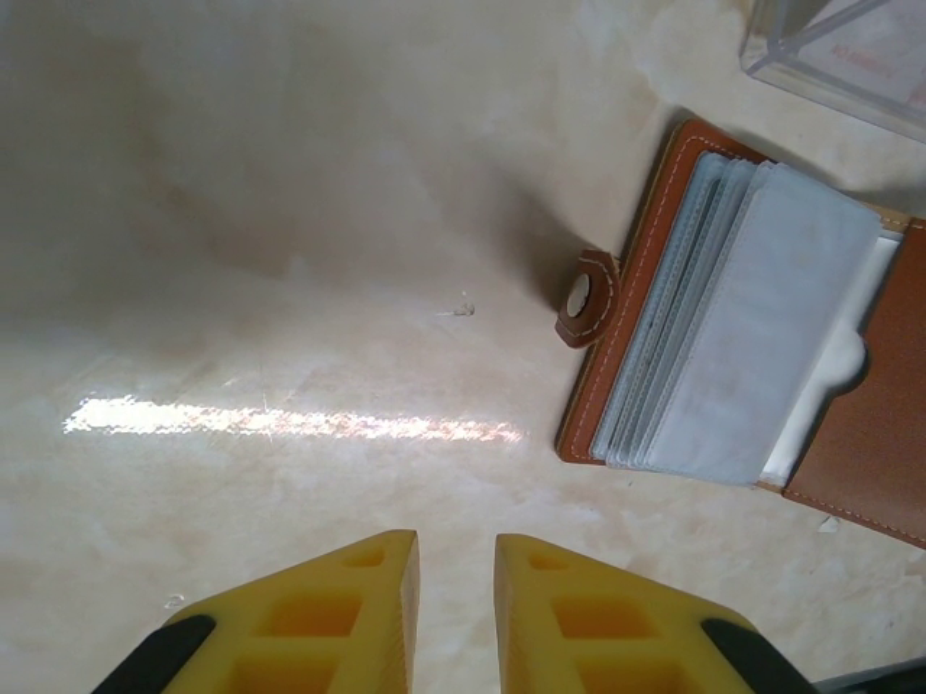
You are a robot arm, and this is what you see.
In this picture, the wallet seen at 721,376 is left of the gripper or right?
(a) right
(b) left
a
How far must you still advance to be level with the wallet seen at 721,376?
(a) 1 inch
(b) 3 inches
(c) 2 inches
b
